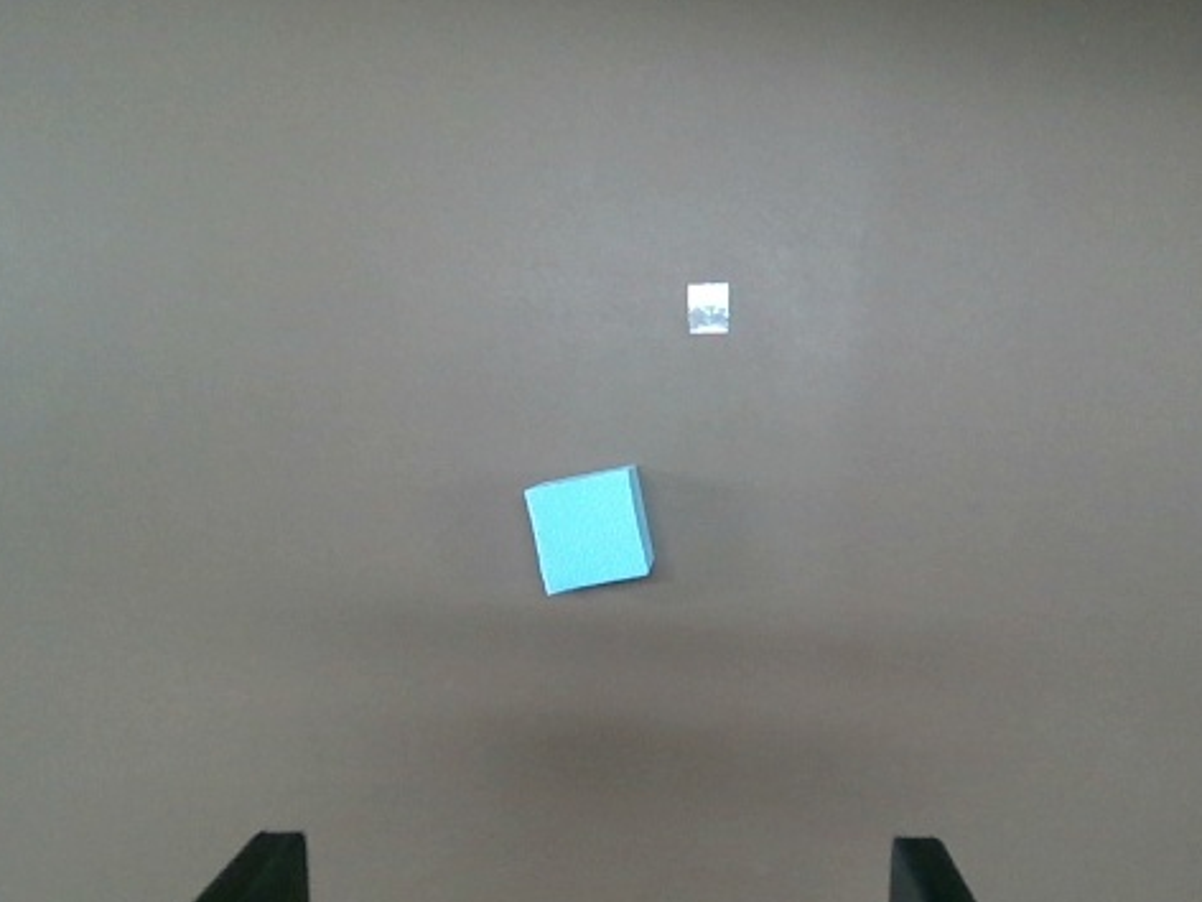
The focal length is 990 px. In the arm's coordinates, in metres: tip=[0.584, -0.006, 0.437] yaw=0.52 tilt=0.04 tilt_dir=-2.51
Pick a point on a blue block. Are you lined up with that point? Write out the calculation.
Blue block: pixel (592, 536)
Spot straight below the gripper: (676, 517)
Gap right in the image ≈ -0.045 m
Gap up in the image ≈ -0.002 m
Image right, in the arm's axes = (cos(yaw), sin(yaw)) = (cos(0.52), sin(0.52)) = (0.868, 0.497)
Image up, in the arm's axes = (-sin(yaw), cos(yaw)) = (-0.497, 0.868)
Move = gap right · image right + gap up · image up = -0.045 · (0.868, 0.497) + (-0.002) · (-0.497, 0.868) = (-0.038, -0.024) m
Target = tip + move = (0.584, -0.006) + (-0.038, -0.024) = (0.546, -0.030) m
Distance to move = √((-0.038)² + (-0.024)²) = 0.045 m
Lined up (within 0.02 m)? 0.045 ≥ 0.02, so no
